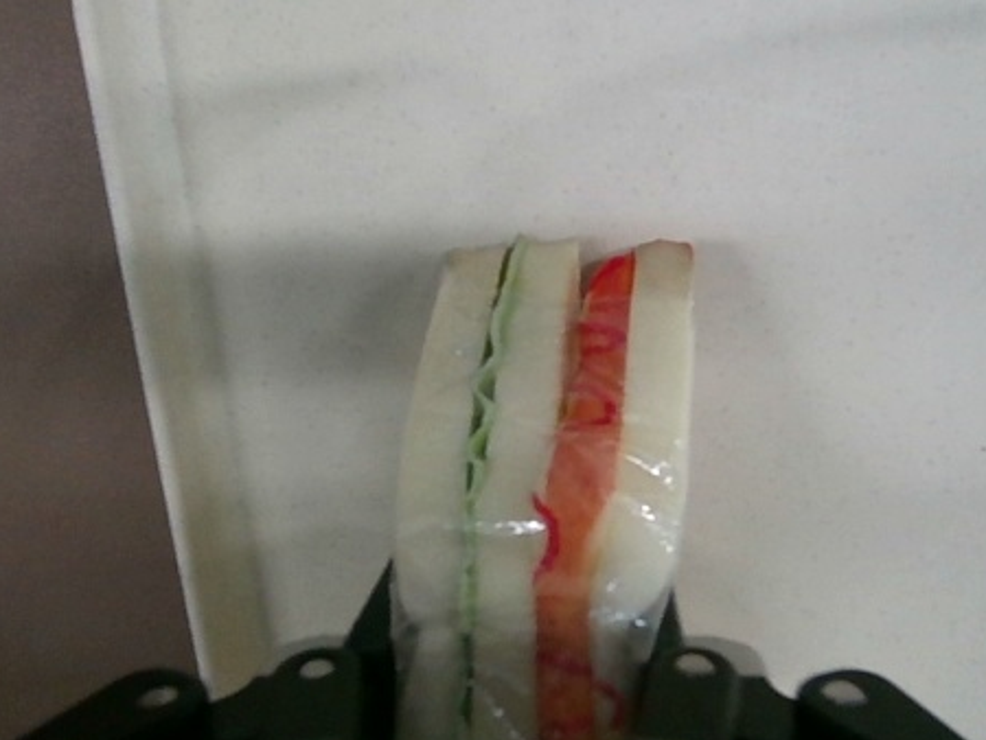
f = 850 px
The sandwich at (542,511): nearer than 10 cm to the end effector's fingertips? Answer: yes
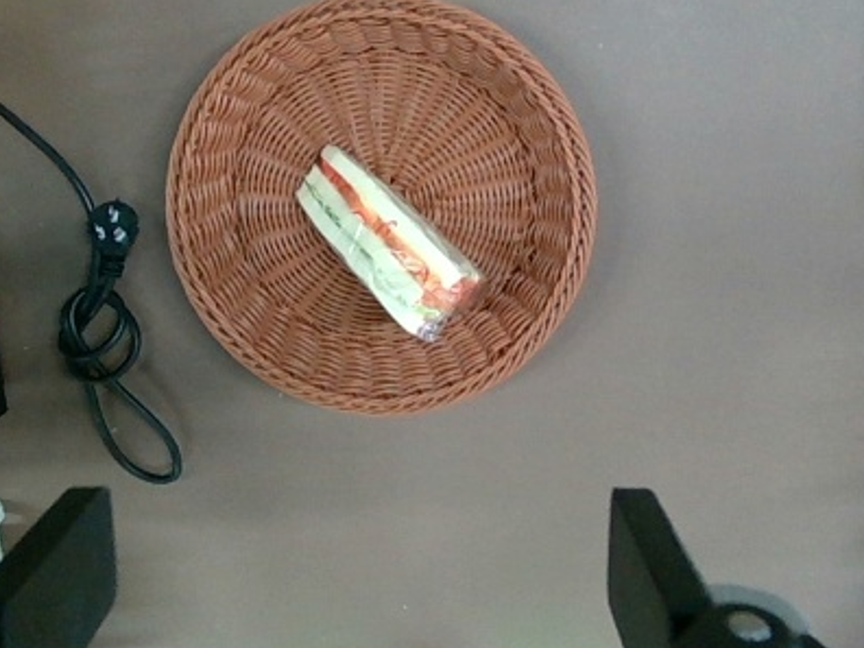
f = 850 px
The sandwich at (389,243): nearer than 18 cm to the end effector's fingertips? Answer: no
